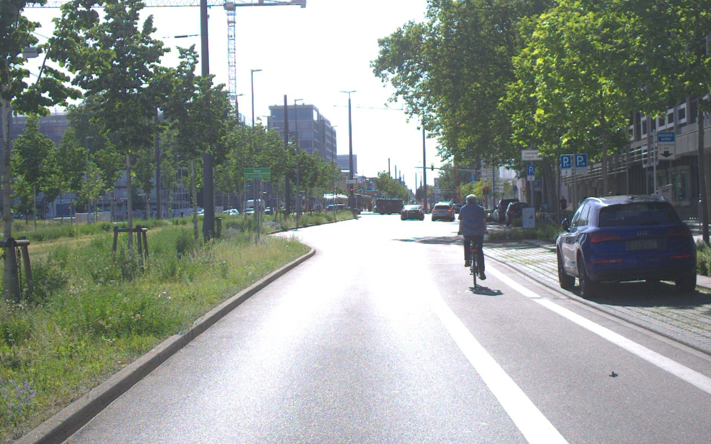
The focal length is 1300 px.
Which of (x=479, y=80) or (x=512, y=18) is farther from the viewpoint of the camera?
(x=479, y=80)

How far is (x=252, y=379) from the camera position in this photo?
1206 centimetres

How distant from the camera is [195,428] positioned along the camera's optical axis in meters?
9.30

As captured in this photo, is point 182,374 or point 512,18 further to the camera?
point 512,18

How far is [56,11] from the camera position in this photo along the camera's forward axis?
15.8m

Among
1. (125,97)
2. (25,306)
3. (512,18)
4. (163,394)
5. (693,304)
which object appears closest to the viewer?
(163,394)

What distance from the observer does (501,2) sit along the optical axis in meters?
71.8

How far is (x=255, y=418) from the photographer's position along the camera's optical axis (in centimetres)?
977

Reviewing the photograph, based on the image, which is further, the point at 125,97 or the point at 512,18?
the point at 512,18

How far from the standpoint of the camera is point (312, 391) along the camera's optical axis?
11.1m

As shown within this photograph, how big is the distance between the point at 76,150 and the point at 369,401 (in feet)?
214

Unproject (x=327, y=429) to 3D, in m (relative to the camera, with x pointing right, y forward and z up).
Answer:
(-0.20, 9.32, -1.48)

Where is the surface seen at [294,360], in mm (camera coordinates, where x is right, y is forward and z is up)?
(-632, 13447, -1427)

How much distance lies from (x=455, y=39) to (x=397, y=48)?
13.8 ft

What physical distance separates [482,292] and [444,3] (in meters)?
47.0

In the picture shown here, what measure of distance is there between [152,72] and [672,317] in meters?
12.4

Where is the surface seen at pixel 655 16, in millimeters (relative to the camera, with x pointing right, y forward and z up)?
(5799, 25116, 3950)

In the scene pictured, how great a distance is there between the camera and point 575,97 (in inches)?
1519

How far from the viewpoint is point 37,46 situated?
15824mm

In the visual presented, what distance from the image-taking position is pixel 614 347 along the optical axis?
14766mm

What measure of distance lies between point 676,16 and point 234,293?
1067 centimetres

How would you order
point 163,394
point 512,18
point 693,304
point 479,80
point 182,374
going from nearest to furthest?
1. point 163,394
2. point 182,374
3. point 693,304
4. point 512,18
5. point 479,80

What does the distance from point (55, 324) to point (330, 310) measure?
6569mm
